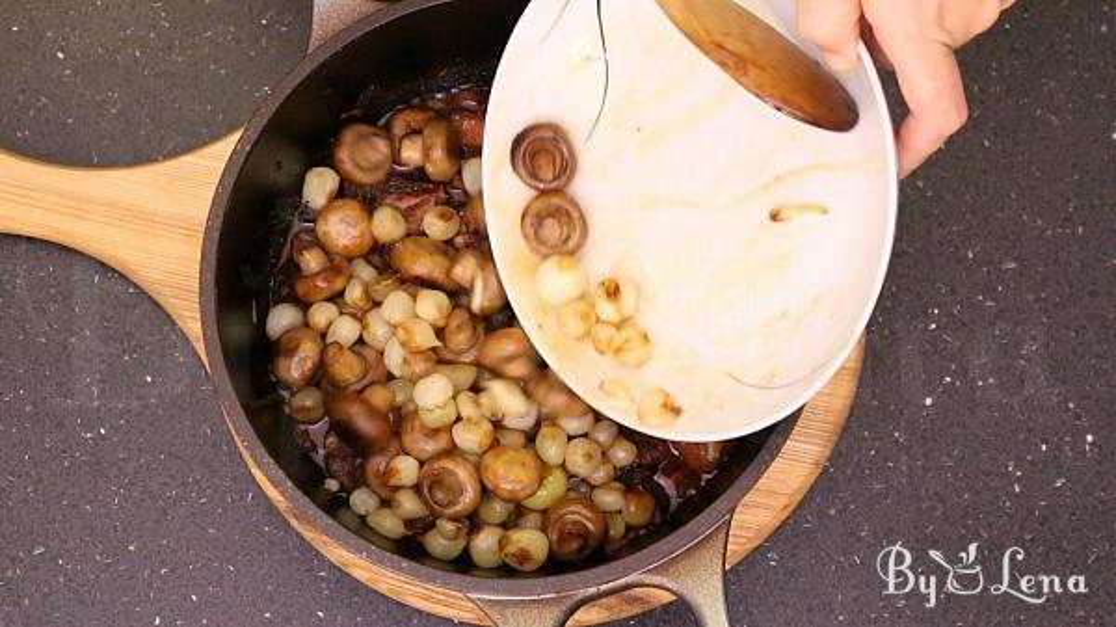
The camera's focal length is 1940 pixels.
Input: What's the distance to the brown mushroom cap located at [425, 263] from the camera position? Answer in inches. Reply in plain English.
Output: 34.3 in, roughly.
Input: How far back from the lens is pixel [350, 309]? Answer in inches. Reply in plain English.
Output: Looks like 35.0 in.
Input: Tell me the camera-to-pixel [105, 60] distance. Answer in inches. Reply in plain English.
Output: Close to 38.5 in.
